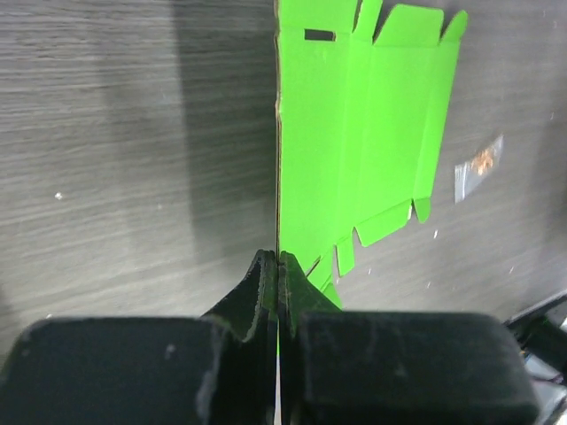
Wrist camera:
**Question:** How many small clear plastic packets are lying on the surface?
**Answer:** There is one small clear packet.

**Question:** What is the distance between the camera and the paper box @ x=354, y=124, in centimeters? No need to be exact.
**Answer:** about 22 cm

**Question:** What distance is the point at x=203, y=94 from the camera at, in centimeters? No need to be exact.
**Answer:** about 19 cm

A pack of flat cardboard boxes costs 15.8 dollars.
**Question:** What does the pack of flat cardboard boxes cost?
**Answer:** The pack costs 15.8 dollars.

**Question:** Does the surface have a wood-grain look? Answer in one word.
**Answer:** Yes

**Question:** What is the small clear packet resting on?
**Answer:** The small clear packet is on the grey wood-grain surface.

